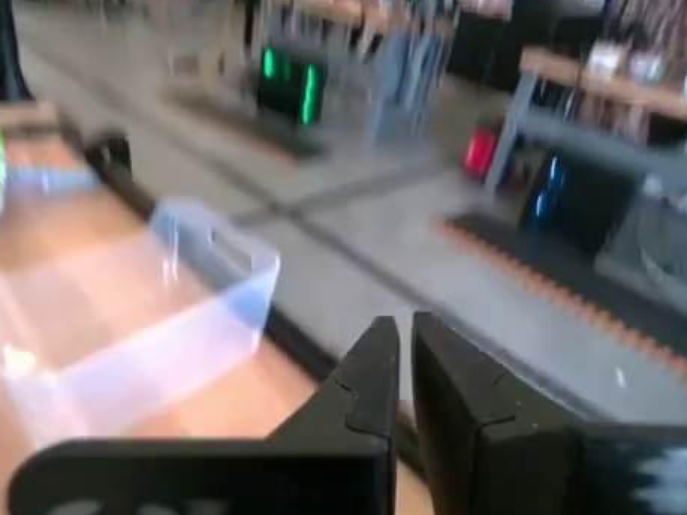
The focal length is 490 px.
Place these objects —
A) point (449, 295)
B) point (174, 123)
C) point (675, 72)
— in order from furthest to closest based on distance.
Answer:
point (174, 123) → point (675, 72) → point (449, 295)

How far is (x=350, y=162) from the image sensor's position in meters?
2.989

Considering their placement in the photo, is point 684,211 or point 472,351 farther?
point 684,211

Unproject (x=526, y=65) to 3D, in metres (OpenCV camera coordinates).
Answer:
(0.957, -1.008, 2.543)

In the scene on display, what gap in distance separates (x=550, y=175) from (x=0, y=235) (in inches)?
103.35

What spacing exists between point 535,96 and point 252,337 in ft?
9.158

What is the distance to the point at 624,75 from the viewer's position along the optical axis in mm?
2386

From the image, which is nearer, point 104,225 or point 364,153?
point 104,225

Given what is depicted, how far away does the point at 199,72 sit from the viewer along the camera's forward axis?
3.986 meters

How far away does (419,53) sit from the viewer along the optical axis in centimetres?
336.6

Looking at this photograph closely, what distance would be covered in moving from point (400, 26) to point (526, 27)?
769 millimetres

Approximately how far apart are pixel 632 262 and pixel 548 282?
71.4cm

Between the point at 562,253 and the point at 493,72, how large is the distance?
5.198 ft

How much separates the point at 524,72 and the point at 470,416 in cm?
296.1

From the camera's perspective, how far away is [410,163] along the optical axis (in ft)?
10.411

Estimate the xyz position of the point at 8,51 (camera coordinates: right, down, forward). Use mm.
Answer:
(-1807, -1109, 2616)

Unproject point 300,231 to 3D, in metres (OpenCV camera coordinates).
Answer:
(-0.192, -0.116, 2.172)

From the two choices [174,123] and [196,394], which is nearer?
[196,394]

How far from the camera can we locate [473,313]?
1.912 m

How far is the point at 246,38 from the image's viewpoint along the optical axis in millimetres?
4069

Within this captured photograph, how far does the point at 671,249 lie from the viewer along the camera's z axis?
264.6cm

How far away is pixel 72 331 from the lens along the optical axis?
38.3 cm

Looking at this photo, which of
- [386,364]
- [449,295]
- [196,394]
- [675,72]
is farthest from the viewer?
[675,72]
